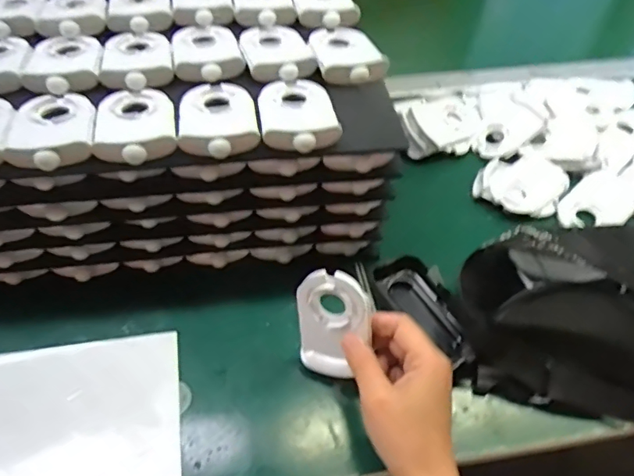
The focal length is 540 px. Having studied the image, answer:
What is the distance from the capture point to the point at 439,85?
70.8 cm

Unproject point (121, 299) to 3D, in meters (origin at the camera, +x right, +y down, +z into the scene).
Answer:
(-0.171, 0.054, 0.465)

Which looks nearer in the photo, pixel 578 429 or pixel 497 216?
pixel 578 429

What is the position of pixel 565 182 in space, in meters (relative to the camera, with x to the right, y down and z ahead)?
(0.264, -0.059, 0.575)

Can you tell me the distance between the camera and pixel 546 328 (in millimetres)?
419

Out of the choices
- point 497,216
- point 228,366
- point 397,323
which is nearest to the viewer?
point 397,323

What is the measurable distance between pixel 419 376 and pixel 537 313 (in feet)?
0.390

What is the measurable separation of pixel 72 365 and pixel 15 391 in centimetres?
4.2

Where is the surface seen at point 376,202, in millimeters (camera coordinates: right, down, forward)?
(52, -30, 467)

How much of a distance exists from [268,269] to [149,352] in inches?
5.26

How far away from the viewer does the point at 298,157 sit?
40.5 centimetres

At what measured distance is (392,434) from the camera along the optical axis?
1.156ft

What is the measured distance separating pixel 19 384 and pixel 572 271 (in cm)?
43.6

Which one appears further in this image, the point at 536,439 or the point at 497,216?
the point at 497,216

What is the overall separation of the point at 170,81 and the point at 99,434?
281 mm

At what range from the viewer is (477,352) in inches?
16.65

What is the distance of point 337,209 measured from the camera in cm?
46.5

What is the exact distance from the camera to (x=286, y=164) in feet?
1.371

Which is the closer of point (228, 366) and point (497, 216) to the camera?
point (228, 366)

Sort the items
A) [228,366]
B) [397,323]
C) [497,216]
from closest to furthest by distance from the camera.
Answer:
[397,323]
[228,366]
[497,216]

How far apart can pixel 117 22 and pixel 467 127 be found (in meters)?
0.390

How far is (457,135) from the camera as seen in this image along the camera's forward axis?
61.9cm

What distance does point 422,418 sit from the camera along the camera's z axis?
355 mm
